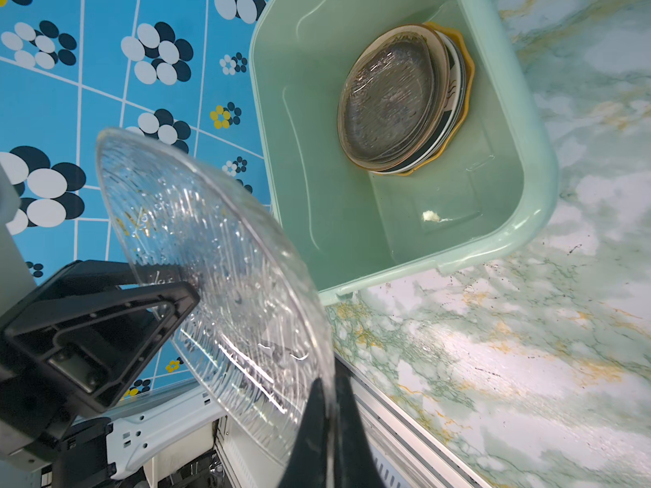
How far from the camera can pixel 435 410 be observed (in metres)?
0.377

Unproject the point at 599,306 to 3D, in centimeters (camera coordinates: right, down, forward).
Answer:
(26.5, 5.7, 27.2)

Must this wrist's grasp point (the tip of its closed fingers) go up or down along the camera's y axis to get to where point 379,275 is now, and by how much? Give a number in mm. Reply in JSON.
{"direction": "up", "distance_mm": 26}

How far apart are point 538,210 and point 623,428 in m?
0.260

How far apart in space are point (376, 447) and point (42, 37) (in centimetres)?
78.3

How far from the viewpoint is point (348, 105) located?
425mm

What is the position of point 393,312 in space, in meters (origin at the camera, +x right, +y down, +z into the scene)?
(0.105, 0.098, 0.423)

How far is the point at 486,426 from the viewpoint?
1.100 ft

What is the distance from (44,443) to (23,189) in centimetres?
47.1

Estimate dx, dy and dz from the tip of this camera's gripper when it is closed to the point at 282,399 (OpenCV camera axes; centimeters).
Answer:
(-1.9, 2.0, 3.5)

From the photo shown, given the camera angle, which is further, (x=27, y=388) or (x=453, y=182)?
(x=453, y=182)

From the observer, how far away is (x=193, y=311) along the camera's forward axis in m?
0.161

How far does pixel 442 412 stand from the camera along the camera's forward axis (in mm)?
371

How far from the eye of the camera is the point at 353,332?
0.473 meters

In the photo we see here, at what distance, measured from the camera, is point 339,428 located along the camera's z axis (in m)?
0.071

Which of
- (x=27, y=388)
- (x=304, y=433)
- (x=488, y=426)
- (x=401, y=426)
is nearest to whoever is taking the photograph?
(x=304, y=433)

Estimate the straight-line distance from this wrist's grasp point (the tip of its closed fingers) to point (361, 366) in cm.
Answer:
39.5

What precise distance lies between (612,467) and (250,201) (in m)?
0.398

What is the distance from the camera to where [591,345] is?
0.901ft

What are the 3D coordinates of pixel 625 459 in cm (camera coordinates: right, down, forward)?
(27.3, 18.4, 25.8)

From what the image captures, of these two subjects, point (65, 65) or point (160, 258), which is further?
point (65, 65)

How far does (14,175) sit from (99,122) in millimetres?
145

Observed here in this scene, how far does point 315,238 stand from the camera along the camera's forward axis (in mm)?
353

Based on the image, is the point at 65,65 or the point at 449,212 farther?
the point at 65,65

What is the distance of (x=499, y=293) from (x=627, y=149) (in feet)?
0.563

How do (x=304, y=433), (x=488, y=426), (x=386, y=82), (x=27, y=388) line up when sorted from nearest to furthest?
(x=304, y=433), (x=27, y=388), (x=488, y=426), (x=386, y=82)

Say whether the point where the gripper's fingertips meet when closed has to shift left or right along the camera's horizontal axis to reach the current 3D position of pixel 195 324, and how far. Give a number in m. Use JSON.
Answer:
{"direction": "left", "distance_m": 0.077}
